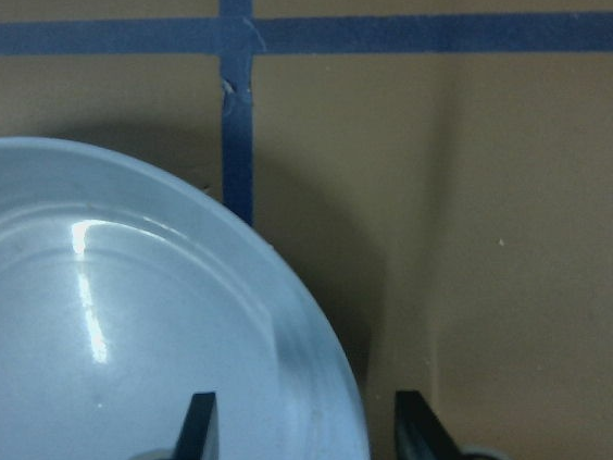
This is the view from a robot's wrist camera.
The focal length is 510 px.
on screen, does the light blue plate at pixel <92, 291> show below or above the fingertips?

Above.

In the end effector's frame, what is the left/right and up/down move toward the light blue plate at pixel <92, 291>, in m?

Left by 0.07 m, up by 0.04 m.

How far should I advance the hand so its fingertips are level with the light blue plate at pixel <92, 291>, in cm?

2 cm.

